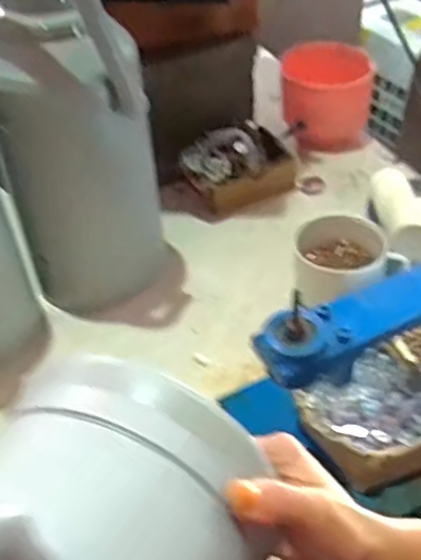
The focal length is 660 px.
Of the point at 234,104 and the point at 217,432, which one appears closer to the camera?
the point at 217,432

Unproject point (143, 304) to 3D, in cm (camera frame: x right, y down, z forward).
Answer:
(-8.1, 3.1, 82.1)

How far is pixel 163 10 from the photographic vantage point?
840 mm

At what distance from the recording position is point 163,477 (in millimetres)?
302

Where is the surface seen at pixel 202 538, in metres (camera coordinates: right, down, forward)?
(-0.003, 0.118, 0.297)

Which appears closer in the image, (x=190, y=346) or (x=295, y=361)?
(x=295, y=361)

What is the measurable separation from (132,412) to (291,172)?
2.308 feet

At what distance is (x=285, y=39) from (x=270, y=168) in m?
0.832

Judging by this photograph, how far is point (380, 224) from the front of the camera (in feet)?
2.555

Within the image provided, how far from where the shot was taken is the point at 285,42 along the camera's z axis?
1635 mm

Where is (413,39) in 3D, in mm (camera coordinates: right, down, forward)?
(639, -756, 2041)

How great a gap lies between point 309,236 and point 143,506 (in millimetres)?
566

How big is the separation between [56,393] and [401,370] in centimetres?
41.3

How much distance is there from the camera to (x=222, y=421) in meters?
0.326

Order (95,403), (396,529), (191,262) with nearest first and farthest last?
(95,403) → (396,529) → (191,262)

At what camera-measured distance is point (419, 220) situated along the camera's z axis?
0.751 m

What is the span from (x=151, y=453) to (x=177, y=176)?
0.711m

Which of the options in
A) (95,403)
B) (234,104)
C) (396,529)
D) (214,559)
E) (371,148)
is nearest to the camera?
(214,559)

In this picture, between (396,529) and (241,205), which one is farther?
(241,205)

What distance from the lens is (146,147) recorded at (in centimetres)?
72.9

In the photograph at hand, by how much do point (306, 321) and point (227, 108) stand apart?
1.778 ft

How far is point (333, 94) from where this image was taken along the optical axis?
1.012m

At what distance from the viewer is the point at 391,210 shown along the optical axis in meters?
0.769
